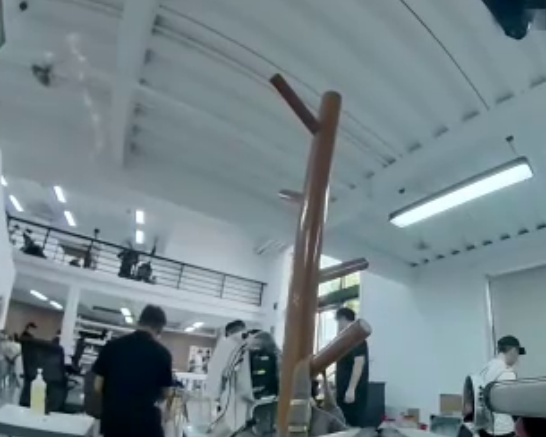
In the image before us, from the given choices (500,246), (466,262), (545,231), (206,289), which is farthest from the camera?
(206,289)

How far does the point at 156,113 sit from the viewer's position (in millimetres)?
2169

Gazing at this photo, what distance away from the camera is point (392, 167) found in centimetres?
209.0

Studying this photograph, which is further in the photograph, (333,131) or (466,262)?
(466,262)

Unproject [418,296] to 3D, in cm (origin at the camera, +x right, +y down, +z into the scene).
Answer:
(214.3, 112.3, 353.8)

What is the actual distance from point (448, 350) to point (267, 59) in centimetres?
375.8

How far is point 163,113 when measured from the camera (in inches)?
85.00

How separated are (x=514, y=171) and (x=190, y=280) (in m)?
5.866

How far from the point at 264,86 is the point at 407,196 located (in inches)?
61.75

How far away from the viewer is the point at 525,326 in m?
2.071

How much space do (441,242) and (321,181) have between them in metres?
3.380

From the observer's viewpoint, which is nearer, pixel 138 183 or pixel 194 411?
pixel 138 183

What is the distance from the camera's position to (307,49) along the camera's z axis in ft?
5.027

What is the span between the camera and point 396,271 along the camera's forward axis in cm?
360.3

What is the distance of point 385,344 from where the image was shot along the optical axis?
3791 mm

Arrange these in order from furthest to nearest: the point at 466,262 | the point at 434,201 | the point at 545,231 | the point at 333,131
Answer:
1. the point at 466,262
2. the point at 545,231
3. the point at 434,201
4. the point at 333,131

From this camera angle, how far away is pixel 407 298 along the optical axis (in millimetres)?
3707

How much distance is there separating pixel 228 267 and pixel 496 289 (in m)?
5.089

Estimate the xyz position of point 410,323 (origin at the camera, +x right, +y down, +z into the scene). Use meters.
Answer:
(2.029, 1.549, 3.487)

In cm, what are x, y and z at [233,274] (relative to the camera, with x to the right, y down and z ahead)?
(-87.1, 117.8, 598.6)

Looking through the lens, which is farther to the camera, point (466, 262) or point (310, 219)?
point (466, 262)

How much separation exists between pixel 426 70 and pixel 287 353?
68.54 inches

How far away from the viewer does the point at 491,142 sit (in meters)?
1.584
